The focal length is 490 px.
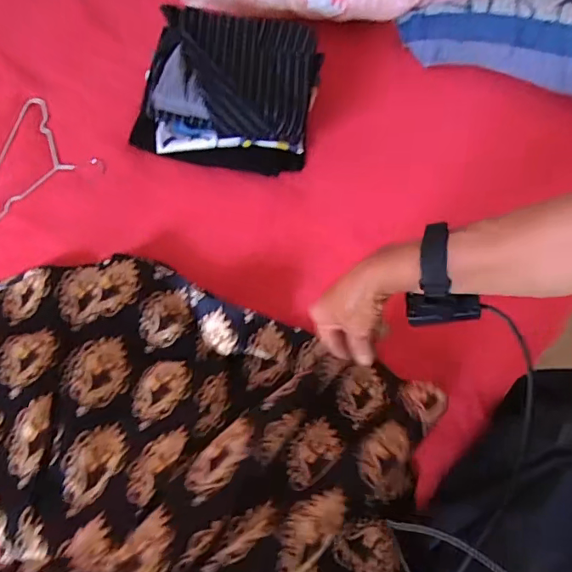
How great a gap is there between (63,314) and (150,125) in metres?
0.339

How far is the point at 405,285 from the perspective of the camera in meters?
0.470

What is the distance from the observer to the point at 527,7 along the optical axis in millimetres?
912

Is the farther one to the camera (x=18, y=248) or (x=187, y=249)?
(x=187, y=249)

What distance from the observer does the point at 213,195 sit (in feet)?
2.812

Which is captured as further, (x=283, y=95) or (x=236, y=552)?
(x=283, y=95)

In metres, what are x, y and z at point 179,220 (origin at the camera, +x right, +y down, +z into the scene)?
(-0.183, -0.111, 0.847)

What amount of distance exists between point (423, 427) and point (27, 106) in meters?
0.839

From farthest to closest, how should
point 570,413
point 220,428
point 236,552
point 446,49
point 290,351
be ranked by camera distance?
point 446,49, point 290,351, point 220,428, point 236,552, point 570,413

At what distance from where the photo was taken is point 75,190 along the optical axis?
0.825 m

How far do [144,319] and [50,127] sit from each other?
0.445m

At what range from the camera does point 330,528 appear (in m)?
0.486

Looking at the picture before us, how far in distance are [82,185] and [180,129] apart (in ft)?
0.633

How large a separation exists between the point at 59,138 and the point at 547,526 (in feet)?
2.955

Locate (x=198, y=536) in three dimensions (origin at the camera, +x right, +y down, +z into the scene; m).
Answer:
(-0.084, 0.241, 0.457)

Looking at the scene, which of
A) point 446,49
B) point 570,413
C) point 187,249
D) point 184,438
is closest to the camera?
point 570,413

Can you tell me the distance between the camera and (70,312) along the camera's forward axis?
710 millimetres

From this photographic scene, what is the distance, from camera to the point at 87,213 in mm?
807

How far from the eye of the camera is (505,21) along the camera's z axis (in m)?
0.936

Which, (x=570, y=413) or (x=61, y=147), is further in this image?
(x=61, y=147)

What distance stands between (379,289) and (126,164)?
0.577 meters

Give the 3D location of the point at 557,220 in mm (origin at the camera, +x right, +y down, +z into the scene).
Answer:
(208, -49, 389)

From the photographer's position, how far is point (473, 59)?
951 millimetres
